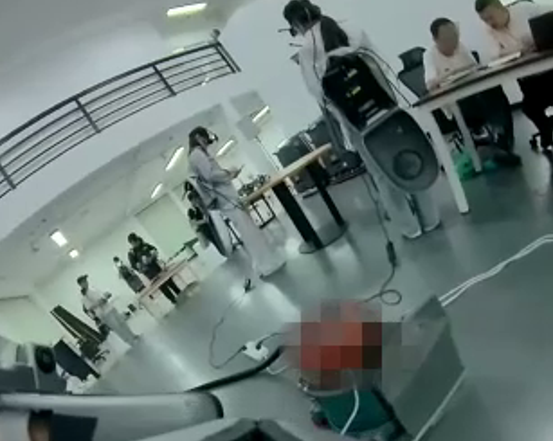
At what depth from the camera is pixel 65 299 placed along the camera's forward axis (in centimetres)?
568.8

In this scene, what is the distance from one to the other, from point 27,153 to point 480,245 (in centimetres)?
514.6

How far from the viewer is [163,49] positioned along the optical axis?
472.7 cm

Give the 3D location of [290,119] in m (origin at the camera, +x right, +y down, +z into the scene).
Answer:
(0.273, -1.879, 5.109)

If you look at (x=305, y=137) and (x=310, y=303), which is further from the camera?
(x=305, y=137)

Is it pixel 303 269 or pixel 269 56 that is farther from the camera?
pixel 269 56

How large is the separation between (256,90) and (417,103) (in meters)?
4.45

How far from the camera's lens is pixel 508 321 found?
0.79 meters

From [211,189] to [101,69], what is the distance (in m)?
3.67

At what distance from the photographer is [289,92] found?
191.89 inches

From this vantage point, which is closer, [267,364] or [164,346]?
[267,364]

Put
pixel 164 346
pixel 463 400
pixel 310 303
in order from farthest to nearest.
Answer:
pixel 164 346, pixel 310 303, pixel 463 400

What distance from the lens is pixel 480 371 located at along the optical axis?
0.70 m

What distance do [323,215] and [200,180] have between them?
1.55 metres

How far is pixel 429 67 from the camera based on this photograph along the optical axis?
77.99 inches

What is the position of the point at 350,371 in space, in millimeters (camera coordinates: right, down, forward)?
(192, 370, 599)

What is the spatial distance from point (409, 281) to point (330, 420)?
2.972 ft

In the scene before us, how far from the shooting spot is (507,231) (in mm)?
1232

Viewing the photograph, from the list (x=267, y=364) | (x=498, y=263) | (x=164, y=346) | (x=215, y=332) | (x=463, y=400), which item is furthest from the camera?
(x=164, y=346)

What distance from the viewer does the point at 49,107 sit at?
3421 millimetres

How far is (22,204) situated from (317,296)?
403.2 centimetres

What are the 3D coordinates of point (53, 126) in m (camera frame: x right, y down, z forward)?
(-3.287, -1.595, 3.419)

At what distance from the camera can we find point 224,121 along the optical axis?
5305 millimetres
